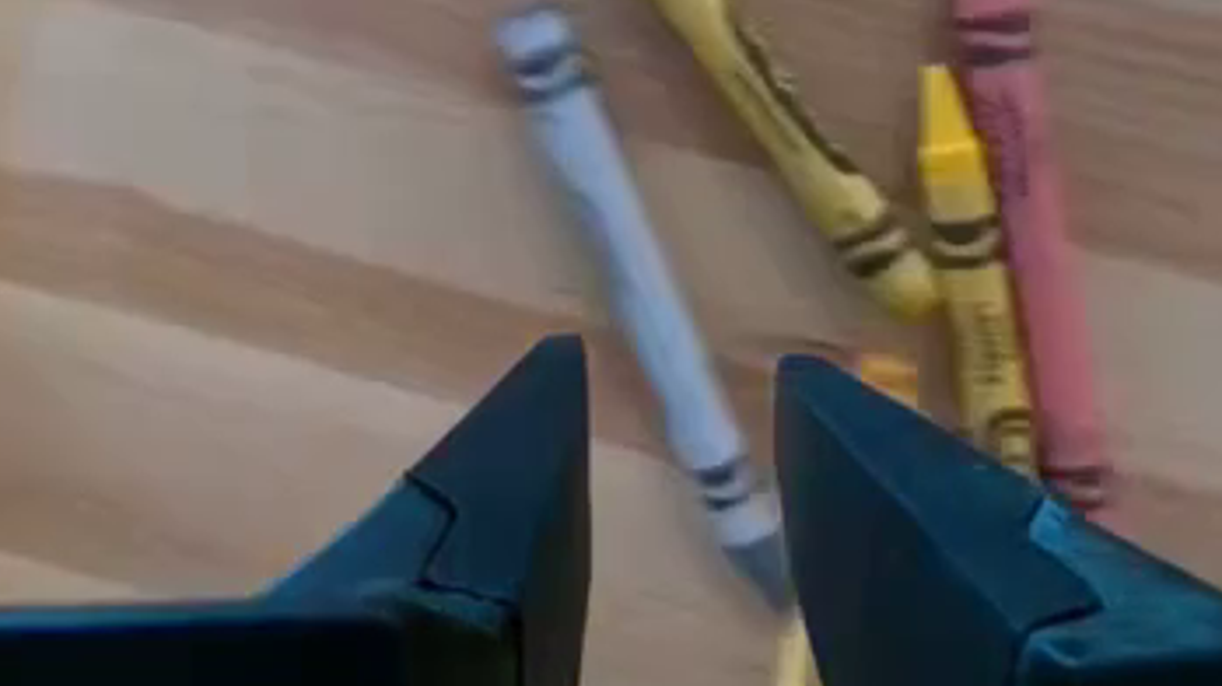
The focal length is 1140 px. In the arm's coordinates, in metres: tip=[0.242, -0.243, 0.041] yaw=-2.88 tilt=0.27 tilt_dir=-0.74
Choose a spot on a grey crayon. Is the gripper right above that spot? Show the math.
Grey crayon: pixel (618, 288)
Spot straight below the gripper: (730, 285)
Gap right in the image ≈ -0.016 m
Gap up in the image ≈ -0.001 m
Image right, in the arm's axes = (cos(yaw), sin(yaw)) = (cos(-2.88), sin(-2.88)) = (-0.966, -0.259)
Image up, in the arm's axes = (-sin(yaw), cos(yaw)) = (0.259, -0.966)
Move = gap right · image right + gap up · image up = -0.016 · (-0.966, -0.259) + (-0.001) · (0.259, -0.966) = (0.015, 0.005) m
New position = tip + move = (0.242, -0.243) + (0.015, 0.005) = (0.257, -0.238) m
Length of the move = √(0.015² + 0.005²) = 0.016 m
Lined up (within 0.02 m)? 0.016 < 0.02, so yes
